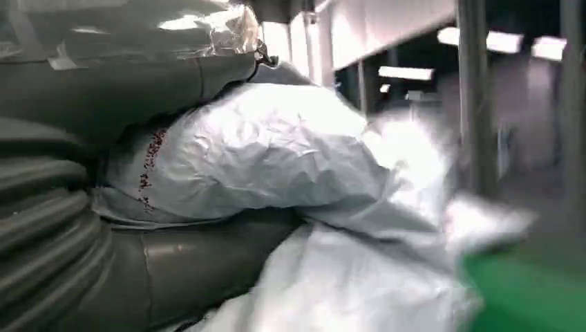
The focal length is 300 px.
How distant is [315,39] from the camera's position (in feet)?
6.07

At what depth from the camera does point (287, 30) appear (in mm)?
1865

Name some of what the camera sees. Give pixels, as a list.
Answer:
- parcel (262, 153)
